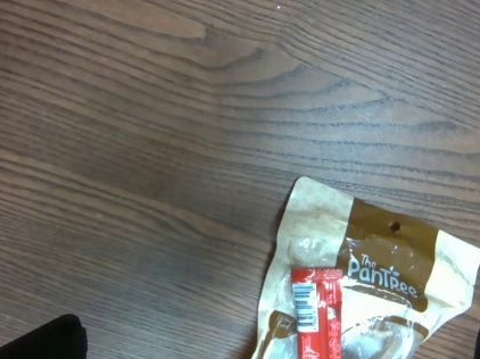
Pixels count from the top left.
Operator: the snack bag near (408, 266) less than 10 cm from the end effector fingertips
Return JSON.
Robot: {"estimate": false}
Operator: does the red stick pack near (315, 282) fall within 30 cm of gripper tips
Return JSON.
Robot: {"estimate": true}
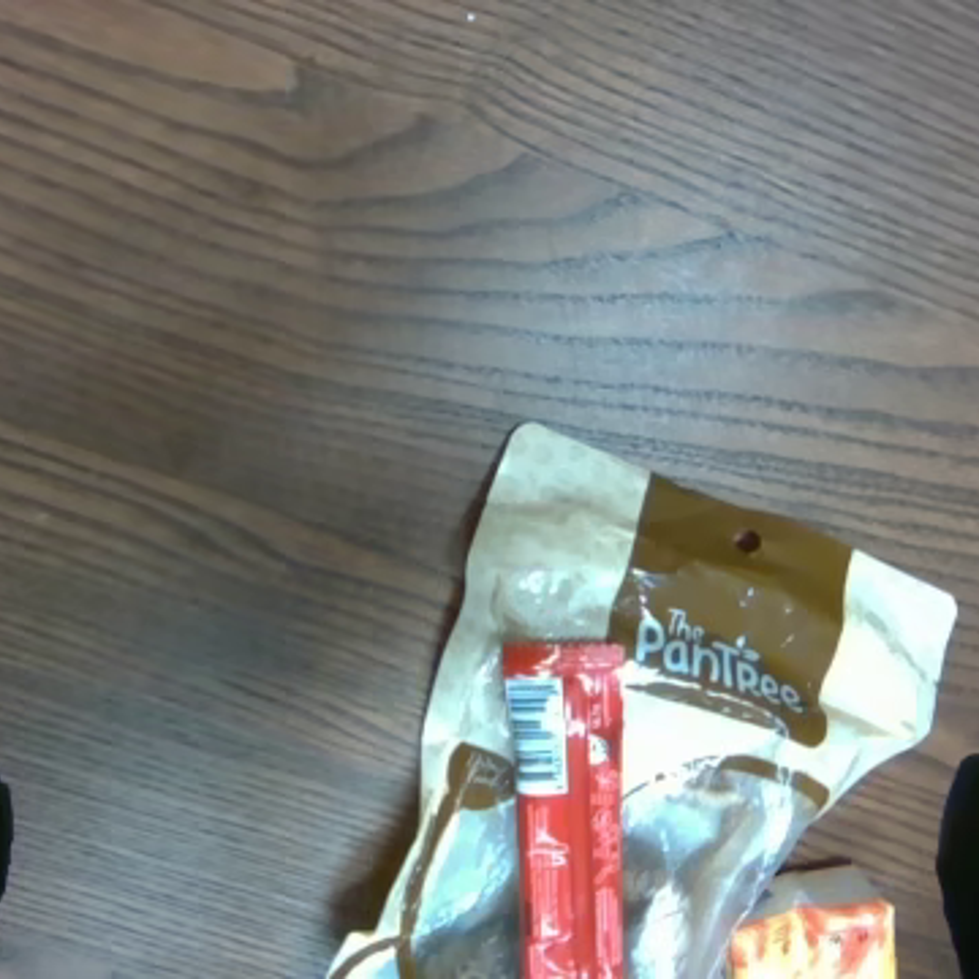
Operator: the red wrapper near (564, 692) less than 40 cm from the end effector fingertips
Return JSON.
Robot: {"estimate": true}
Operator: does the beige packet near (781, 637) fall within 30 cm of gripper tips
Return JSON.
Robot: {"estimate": true}
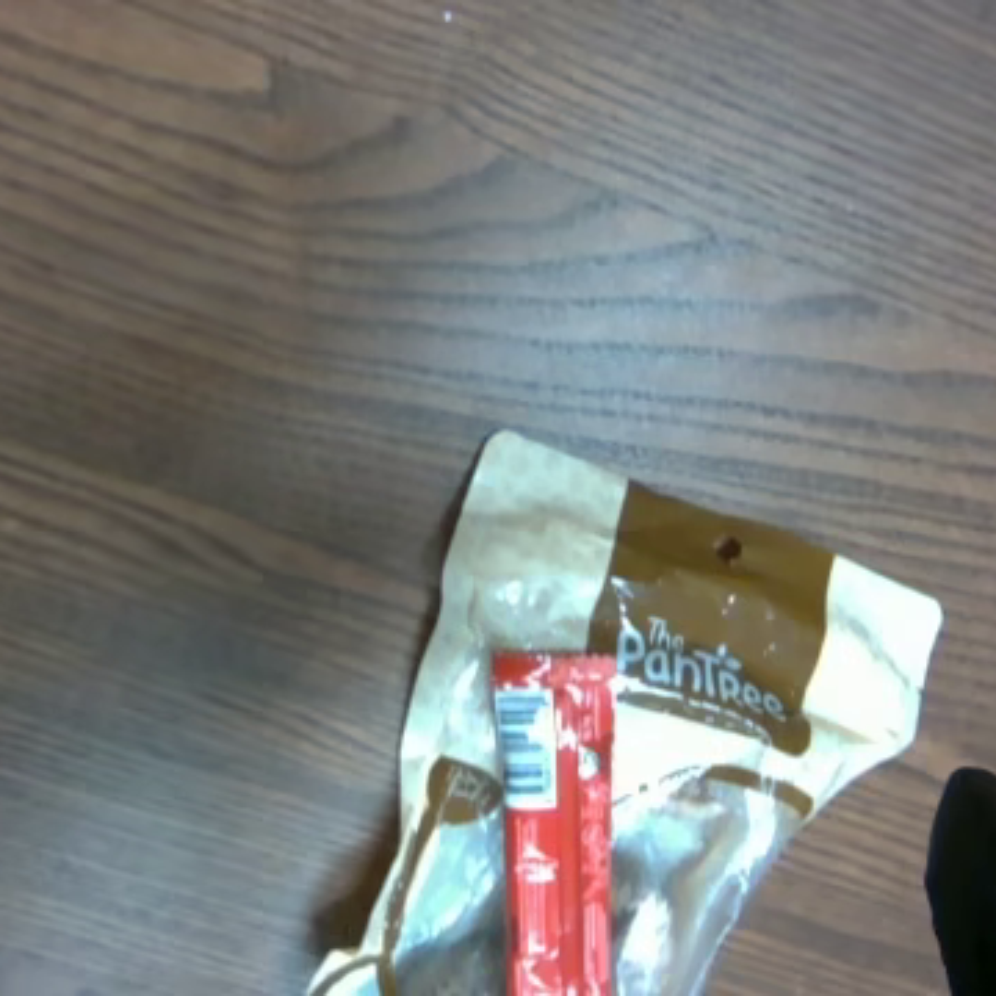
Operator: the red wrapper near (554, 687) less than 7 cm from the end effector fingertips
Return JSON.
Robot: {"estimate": false}
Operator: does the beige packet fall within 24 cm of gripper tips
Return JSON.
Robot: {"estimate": true}
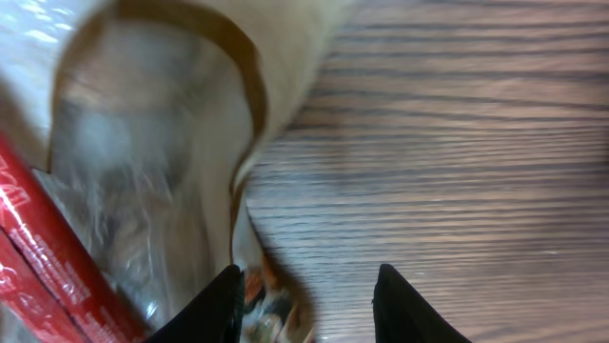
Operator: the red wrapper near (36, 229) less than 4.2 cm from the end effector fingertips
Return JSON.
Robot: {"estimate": false}
